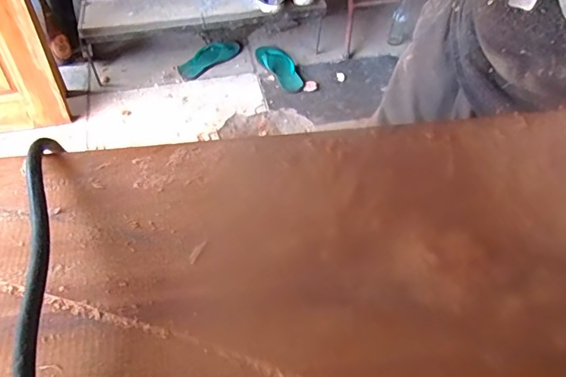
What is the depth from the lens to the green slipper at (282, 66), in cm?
169.0
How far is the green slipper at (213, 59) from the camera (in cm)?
173.4
